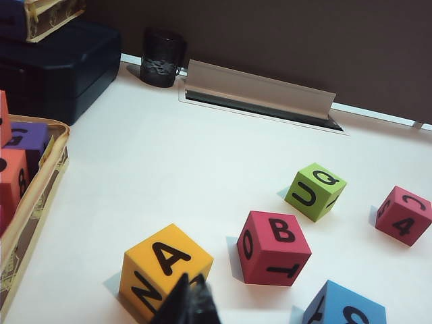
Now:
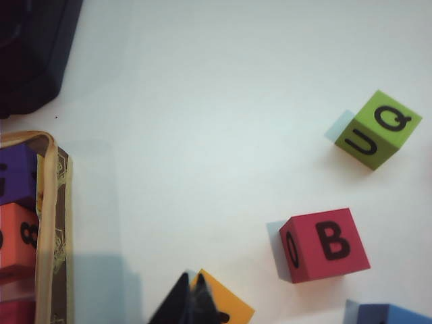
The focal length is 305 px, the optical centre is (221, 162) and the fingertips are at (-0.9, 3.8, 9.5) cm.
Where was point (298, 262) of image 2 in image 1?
[252, 250]
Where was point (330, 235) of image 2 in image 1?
[280, 227]
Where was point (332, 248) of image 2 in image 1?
[281, 234]
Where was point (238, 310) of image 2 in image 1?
[198, 254]
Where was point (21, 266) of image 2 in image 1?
[11, 193]
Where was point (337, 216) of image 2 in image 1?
[285, 218]
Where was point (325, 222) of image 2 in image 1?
[276, 219]
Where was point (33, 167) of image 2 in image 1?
[46, 140]
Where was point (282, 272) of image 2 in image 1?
[236, 273]
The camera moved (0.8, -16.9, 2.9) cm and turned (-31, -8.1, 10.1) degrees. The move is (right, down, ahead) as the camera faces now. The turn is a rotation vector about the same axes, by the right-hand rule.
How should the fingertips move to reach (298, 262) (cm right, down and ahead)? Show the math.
Same point in image 1: (252, 250)
Lens distortion: small
Corrected for the turn = (252, 250) rotated by (31, 8.1, -10.1) degrees = (298, 70)
Disparity in y = 70 - 262 = -192 px
Pixels from centre = 70 - 162 = -92 px
Depth = (focal length * move down - pixels from centre * move ahead) / disparity = (305 * (-16.9) - (-92) * 2.9) / (-192) = (-5154.5 - (-266.8)) / (-192) = -4887.7 / (-192) = 25.5 cm
Right of the camera = (x - centre x) * depth / focal length = (298 - 221) * 25.5 / 305 = 6.4 cm
Down from the camera = (y - centre y) * depth / focal length = (262 - 162) * 25.5 / 305 = 8.4 cm
From the fingertips = (right, down, depth) - fingertips = (6.4, 8.4, 25.5) - (-0.9, 3.8, 9.5) = (7.3, 4.6, 16.0) cm
Would closing now pinch that exact spot? no
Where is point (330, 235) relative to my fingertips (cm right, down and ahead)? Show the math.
Same point in image 1: (280, 227)
Lens distortion: small
Corrected for the turn = (280, 227) rotated by (31, 8.1, -10.1) degrees = (327, 40)
Disparity in y = 40 - 235 = -195 px
Pixels from centre = 40 - 162 = -122 px
Depth = (focal length * move down - pixels from centre * move ahead) / disparity = (305 * (-16.9) - (-122) * 2.9) / (-195) = (-5154.5 - (-353.8)) / (-195) = -4800.7 / (-195) = 24.6 cm
Right of the camera = (x - centre x) * depth / focal length = (330 - 221) * 24.6 / 305 = 8.8 cm
Down from the camera = (y - centre y) * depth / focal length = (235 - 162) * 24.6 / 305 = 5.9 cm
From the fingertips = (right, down, depth) - fingertips = (8.8, 5.9, 24.6) - (-0.9, 3.8, 9.5) = (9.7, 2.1, 15.1) cm
Would closing now pinch that exact spot? no
